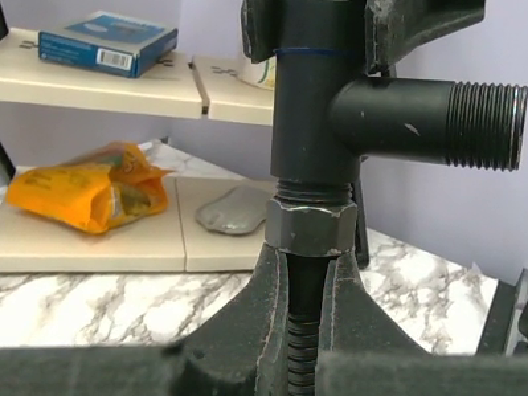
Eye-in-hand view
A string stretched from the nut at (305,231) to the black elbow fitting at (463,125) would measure 45 mm.
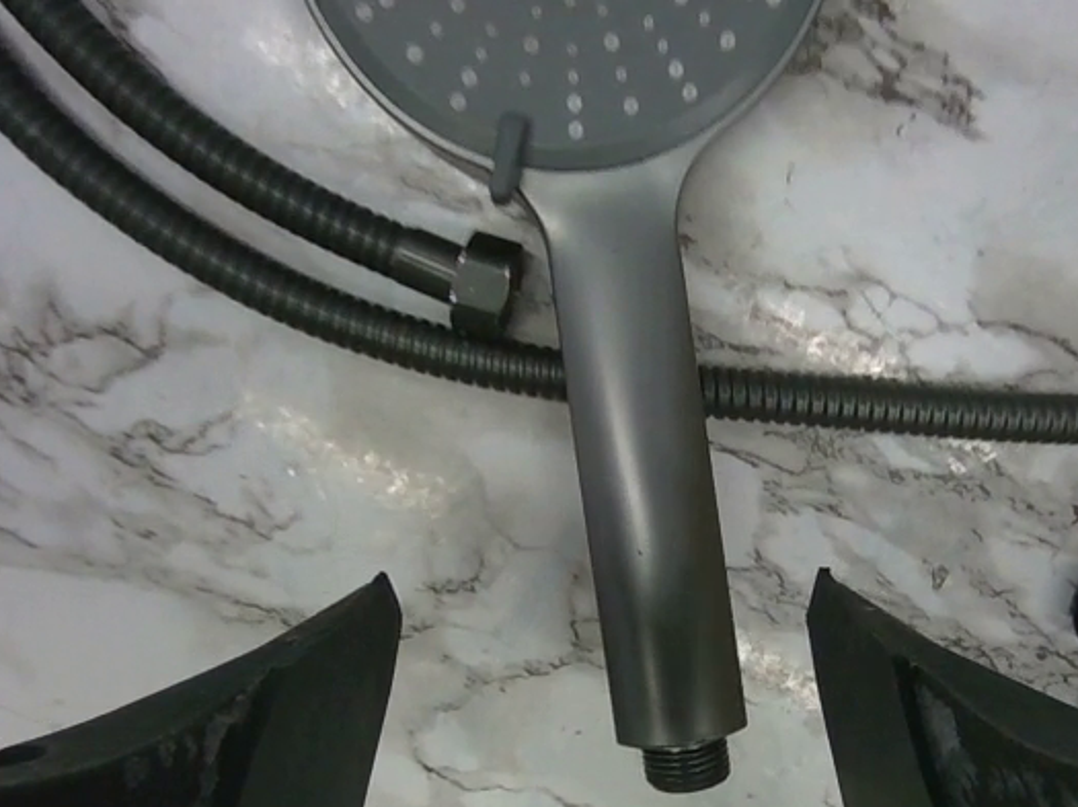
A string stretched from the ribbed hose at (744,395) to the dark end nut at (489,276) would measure 70 mm.
